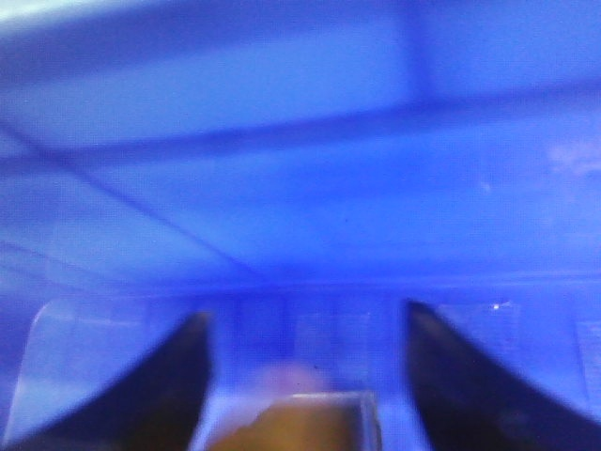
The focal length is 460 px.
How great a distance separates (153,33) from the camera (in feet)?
0.203

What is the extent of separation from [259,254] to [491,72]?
0.342 feet

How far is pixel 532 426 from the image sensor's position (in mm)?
65

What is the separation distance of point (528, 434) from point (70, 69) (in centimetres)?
8.3

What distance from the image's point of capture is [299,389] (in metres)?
0.187

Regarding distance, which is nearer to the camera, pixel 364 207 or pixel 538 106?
pixel 538 106

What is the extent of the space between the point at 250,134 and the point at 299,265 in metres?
0.092

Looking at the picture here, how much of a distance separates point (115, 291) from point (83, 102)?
0.538 ft

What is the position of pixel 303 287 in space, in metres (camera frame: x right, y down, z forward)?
(0.003, 0.031, 0.199)

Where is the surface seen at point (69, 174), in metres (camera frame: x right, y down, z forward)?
(-0.050, -0.009, 0.103)

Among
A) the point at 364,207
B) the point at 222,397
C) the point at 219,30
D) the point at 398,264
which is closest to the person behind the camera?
the point at 219,30

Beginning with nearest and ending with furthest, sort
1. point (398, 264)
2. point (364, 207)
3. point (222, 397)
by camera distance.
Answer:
1. point (364, 207)
2. point (398, 264)
3. point (222, 397)

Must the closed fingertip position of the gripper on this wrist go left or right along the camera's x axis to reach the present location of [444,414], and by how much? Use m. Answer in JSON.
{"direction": "right", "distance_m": 0.028}

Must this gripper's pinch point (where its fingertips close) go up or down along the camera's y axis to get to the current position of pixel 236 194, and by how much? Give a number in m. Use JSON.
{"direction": "up", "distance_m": 0.037}

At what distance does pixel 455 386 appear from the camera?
0.294 feet

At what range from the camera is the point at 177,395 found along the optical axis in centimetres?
9.7

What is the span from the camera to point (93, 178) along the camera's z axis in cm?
10.4

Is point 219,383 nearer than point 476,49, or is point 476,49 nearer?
point 476,49

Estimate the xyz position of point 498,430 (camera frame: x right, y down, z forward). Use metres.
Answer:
(0.031, 0.033, 0.072)

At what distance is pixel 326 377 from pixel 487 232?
3.63 inches

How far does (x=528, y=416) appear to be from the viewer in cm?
6.8

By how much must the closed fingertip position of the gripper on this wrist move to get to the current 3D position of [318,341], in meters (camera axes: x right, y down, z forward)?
(0.006, 0.020, 0.075)

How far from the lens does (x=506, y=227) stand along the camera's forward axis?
12.6 cm

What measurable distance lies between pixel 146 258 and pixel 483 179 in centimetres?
11.8

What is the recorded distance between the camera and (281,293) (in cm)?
20.2

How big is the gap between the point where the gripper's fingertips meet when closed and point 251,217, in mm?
36
